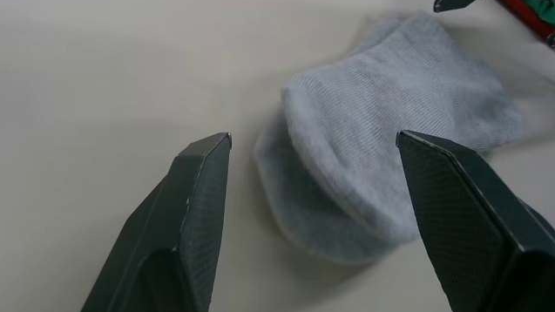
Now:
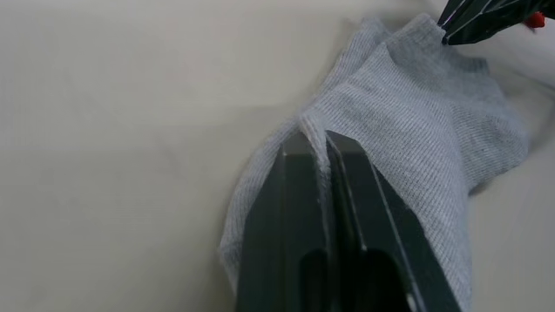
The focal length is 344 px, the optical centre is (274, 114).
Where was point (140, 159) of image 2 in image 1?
[210, 93]
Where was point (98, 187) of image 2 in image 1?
[181, 106]
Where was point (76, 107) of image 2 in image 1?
[168, 53]
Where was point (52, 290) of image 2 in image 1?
[149, 163]
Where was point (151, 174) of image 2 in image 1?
[216, 104]
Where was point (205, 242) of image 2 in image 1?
[251, 154]
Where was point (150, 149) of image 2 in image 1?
[216, 87]
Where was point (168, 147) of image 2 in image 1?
[229, 88]
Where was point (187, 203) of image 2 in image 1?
[240, 126]
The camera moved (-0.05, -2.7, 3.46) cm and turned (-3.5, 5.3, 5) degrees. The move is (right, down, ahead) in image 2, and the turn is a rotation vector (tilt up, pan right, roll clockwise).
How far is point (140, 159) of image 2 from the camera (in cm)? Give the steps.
In image 1: (210, 93)
Lens distortion: small
With the camera's turn undone = (210, 93) rotated by (3.5, -5.3, -5) degrees = (173, 78)
Parallax in y = 78 - 159 = -81 px
Pixels from centre = 78 - 114 = -36 px
Depth = (focal length * move down - pixels from centre * move ahead) / parallax = (344 * (-2.7) - (-36) * 3.46) / (-81) = (-928.8 - (-124.56)) / (-81) = -804.24 / (-81) = 9.9 cm
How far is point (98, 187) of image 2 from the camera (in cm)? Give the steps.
In image 1: (181, 106)
Lens distortion: small
With the camera's turn undone = (181, 106) rotated by (3.5, -5.3, -5) degrees = (144, 94)
Parallax in y = 94 - 187 = -93 px
Pixels from centre = 94 - 114 = -20 px
Depth = (focal length * move down - pixels from centre * move ahead) / parallax = (344 * (-2.7) - (-20) * 3.46) / (-93) = (-928.8 - (-69.2)) / (-93) = -859.6 / (-93) = 9.2 cm
